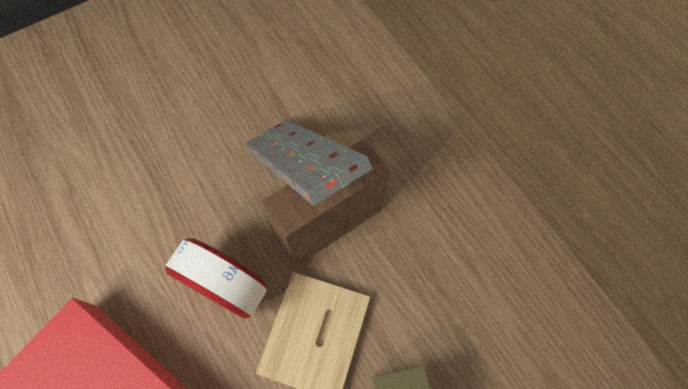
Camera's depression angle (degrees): 68
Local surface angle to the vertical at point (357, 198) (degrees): 0
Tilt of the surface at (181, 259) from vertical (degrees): 58
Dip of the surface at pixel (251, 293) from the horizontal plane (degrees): 64
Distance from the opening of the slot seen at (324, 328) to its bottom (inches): 0.3
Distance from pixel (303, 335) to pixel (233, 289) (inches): 3.5
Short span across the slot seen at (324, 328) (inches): 0.3
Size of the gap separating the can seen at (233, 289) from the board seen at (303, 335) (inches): 0.8
